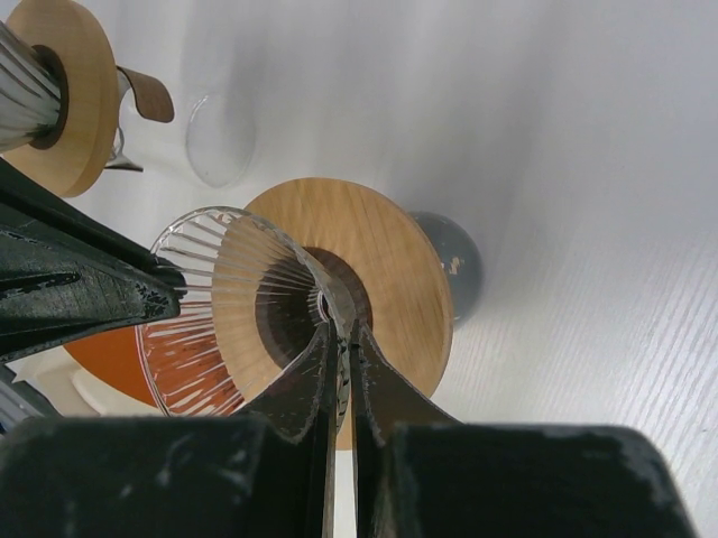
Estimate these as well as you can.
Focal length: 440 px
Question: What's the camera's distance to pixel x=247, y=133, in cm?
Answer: 37.3 centimeters

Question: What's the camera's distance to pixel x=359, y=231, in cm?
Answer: 17.6 centimeters

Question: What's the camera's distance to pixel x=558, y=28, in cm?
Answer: 25.6 centimeters

